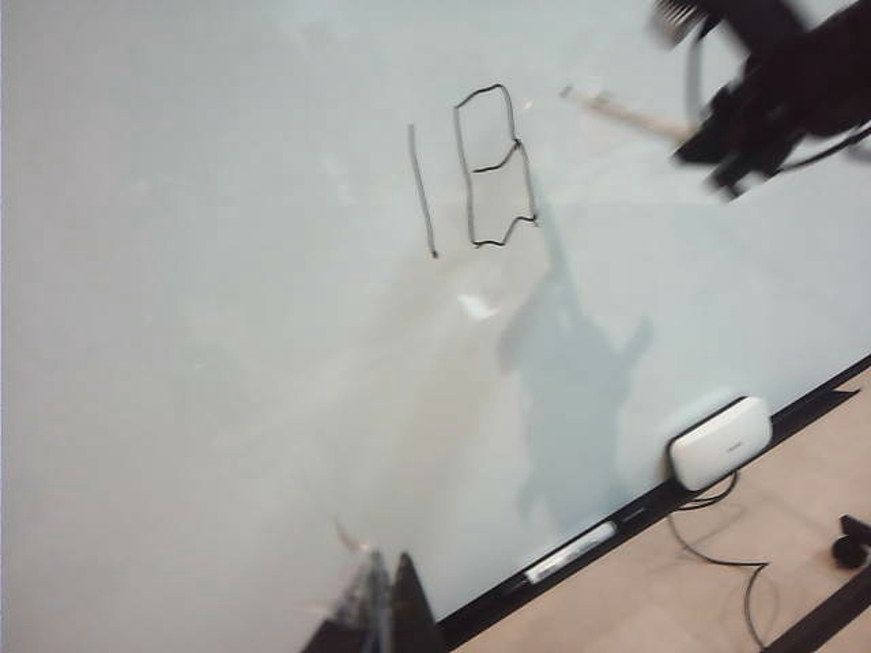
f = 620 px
Question: Tell me the along-axis distance from the gripper's tips to the whiteboard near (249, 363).
A. 107 cm B. 186 cm C. 35 cm D. 61 cm
Answer: C.

Question: How much do the fingers need to go left or right to get in line with the whiteboard?
A. right by 15 cm B. left by 15 cm
Answer: B.

